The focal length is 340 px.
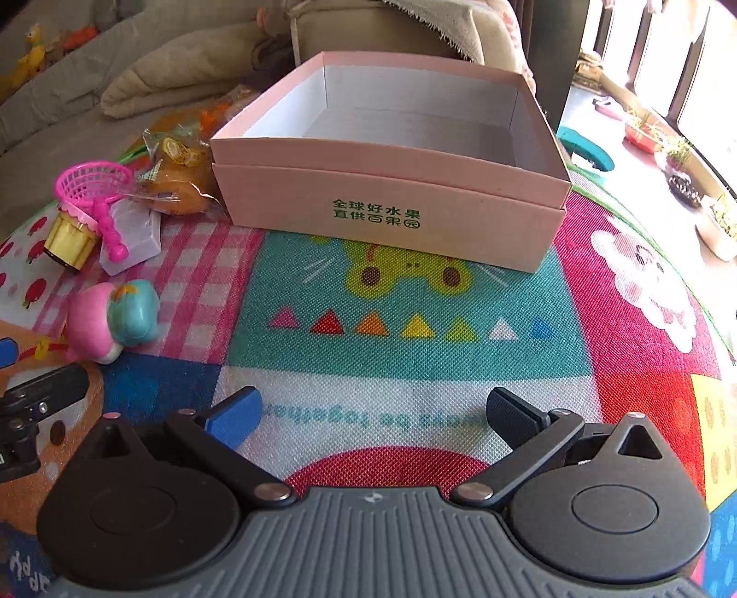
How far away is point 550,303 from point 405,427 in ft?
0.35

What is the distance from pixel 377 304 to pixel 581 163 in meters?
1.38

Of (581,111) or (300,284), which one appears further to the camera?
(581,111)

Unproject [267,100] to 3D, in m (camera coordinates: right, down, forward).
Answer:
(-0.075, -0.147, 0.201)

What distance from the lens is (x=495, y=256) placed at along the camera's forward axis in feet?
0.62

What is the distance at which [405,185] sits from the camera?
163mm

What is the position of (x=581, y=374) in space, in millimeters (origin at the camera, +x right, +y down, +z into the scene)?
(105, 33, 150)

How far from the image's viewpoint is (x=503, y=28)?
25.9 centimetres

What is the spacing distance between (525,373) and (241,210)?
7.48 inches

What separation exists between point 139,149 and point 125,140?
284 mm

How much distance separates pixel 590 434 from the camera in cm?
7.8

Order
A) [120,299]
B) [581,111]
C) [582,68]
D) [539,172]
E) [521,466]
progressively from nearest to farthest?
[521,466], [120,299], [539,172], [581,111], [582,68]

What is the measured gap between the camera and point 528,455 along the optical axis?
0.07 meters

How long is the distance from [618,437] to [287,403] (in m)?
0.13

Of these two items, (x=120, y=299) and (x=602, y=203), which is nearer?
(x=120, y=299)

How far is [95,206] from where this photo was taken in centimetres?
19.2

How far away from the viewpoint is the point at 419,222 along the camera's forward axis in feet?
0.60

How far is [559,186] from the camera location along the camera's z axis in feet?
0.47

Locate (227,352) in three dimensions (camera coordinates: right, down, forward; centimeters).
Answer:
(-7.5, 2.2, 16.4)

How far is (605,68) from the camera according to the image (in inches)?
76.72

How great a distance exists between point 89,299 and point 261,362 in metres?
0.11

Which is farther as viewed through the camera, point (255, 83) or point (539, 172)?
point (255, 83)

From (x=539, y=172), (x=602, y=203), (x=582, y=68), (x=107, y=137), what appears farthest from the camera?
(x=582, y=68)
